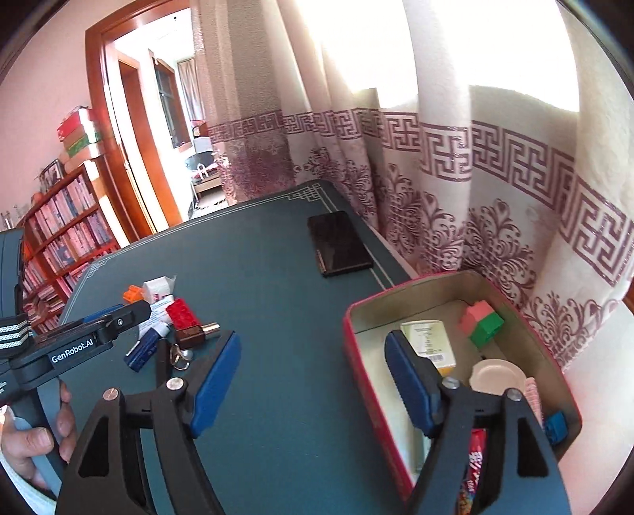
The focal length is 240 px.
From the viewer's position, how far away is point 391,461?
0.14 m

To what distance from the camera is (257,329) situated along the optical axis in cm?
29.9

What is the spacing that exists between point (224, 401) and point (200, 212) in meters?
3.09

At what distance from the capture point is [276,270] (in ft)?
1.24

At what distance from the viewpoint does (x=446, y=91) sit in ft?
0.41

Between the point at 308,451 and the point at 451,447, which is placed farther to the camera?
the point at 308,451

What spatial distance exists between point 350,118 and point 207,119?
406 millimetres

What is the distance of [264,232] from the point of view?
1.541 feet

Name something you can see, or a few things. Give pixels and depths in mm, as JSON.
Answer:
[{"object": "white lid", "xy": [495, 376], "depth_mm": 177}, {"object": "pink-and-green brick", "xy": [482, 322], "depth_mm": 216}, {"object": "red tin", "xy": [359, 357], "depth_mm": 184}, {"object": "carton", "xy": [430, 345], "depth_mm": 195}]

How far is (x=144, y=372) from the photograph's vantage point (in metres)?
0.26

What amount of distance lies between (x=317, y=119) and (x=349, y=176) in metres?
0.13

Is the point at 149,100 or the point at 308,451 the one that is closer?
the point at 308,451

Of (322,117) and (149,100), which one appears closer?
(322,117)

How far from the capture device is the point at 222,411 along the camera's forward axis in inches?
8.62

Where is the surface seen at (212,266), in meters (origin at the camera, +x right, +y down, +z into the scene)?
(-0.180, -0.008, 0.412)

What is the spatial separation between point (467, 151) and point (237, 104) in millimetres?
519

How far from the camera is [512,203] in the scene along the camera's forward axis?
161 millimetres

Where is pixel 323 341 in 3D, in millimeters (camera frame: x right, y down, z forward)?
(12, 81, 274)
